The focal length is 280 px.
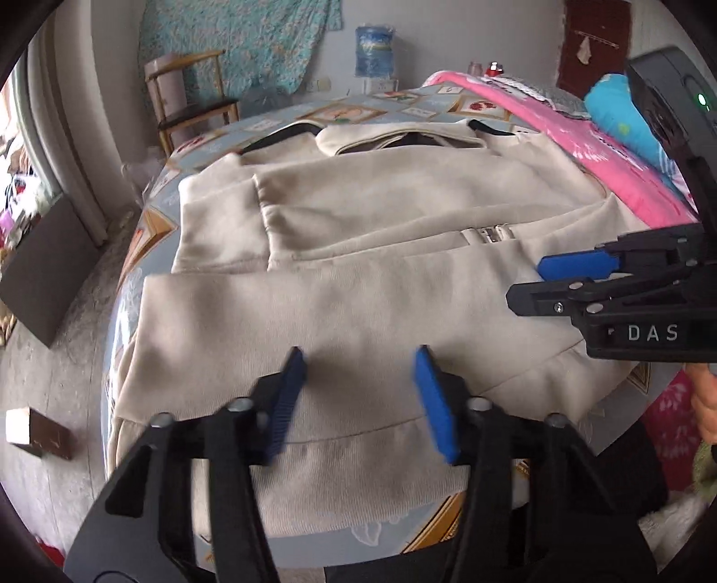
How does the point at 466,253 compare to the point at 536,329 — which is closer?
the point at 536,329

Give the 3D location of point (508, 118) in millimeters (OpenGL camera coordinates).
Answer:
(289, 326, -409)

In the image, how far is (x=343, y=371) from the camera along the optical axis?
0.406 ft

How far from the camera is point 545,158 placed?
0.295 metres

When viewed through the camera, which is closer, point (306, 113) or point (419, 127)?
point (419, 127)

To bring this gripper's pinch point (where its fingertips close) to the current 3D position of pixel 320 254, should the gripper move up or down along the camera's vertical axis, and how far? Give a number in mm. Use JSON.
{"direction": "up", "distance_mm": 53}

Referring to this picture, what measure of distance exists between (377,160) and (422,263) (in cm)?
14.6

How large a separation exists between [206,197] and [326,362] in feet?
0.593

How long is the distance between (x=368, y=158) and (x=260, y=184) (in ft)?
0.354

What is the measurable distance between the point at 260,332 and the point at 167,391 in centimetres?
6.0

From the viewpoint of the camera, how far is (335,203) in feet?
0.715

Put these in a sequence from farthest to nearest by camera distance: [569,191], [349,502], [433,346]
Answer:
[569,191] → [433,346] → [349,502]

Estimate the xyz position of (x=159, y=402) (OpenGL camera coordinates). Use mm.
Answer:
(-99, -57, -99)

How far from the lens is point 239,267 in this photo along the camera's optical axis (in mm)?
148

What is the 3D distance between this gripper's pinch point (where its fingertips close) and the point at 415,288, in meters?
0.048

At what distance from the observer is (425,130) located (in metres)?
0.274

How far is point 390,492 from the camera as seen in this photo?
90 mm

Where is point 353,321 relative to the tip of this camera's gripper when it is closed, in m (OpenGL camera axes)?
(-0.003, 0.016, -0.008)

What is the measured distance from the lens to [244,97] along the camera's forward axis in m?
1.330

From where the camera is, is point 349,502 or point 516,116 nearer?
point 349,502

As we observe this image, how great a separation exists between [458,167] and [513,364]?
21.5 cm

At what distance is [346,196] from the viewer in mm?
225

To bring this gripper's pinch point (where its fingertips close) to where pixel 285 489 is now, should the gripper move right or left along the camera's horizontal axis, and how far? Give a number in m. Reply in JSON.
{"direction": "left", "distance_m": 0.031}

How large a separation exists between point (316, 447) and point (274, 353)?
1.89 inches

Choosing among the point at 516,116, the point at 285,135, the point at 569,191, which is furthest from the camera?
the point at 516,116

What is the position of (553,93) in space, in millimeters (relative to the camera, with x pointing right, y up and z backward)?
(702, 700, -629)

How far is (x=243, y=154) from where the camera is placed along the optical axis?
0.286 m
